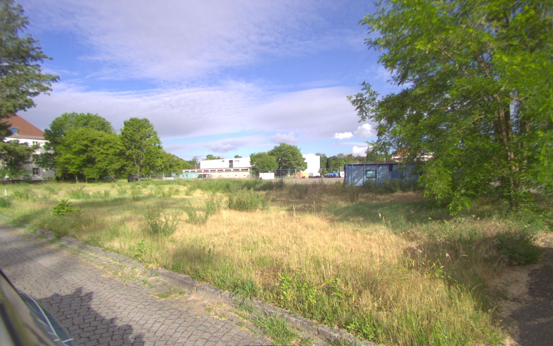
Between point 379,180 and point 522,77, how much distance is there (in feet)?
41.6

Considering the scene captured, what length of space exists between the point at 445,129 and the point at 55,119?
87.6 meters

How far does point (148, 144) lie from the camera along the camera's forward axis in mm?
49014

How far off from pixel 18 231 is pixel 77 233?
3.34 metres

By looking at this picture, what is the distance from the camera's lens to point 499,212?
7.13m

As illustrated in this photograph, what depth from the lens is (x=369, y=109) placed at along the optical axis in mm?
8752

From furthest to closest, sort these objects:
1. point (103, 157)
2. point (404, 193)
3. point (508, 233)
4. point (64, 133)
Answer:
point (64, 133) → point (103, 157) → point (404, 193) → point (508, 233)

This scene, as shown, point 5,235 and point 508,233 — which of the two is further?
point 5,235

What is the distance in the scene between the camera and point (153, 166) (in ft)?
164

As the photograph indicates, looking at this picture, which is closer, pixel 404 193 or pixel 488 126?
pixel 488 126

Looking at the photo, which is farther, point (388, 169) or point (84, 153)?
point (84, 153)

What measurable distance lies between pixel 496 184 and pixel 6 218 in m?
16.4

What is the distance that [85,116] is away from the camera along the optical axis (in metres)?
78.1

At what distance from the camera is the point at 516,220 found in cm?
579

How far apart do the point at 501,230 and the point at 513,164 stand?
257cm

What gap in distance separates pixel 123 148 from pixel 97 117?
3805 centimetres

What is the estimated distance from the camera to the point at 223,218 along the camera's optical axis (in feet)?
30.8

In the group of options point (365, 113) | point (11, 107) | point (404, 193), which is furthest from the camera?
point (11, 107)

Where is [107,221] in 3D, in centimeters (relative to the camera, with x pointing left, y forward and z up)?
(541, 943, -158)

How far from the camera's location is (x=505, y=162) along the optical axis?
6.34m

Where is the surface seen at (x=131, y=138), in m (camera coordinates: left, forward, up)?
(23.66, 48.23, 5.41)

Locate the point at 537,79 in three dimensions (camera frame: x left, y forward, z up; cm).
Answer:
(-434, 470, 147)

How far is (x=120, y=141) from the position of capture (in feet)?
159
